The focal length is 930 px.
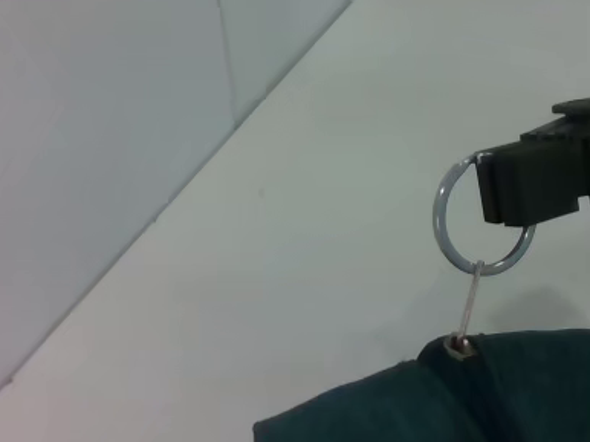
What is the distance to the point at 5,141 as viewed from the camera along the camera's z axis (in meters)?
0.417

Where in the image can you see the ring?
[482,233]

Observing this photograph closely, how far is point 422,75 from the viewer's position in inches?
25.34

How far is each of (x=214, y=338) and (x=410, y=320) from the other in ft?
0.322

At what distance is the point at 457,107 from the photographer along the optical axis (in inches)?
24.07

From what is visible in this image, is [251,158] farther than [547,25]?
No

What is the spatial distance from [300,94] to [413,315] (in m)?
0.220

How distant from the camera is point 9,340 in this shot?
0.457m

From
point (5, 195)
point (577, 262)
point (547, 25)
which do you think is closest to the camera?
point (5, 195)

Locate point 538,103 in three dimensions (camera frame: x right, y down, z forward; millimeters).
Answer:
(162, -78, 608)

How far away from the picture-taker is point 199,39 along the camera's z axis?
53.8 cm

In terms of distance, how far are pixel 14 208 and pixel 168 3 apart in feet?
0.468

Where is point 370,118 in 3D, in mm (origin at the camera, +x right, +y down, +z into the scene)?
(50, -68, 609)

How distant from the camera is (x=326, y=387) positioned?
441 millimetres

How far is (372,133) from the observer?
0.595 meters

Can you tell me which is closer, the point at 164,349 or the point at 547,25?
the point at 164,349

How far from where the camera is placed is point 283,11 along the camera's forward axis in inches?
24.68

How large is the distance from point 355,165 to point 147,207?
0.421ft
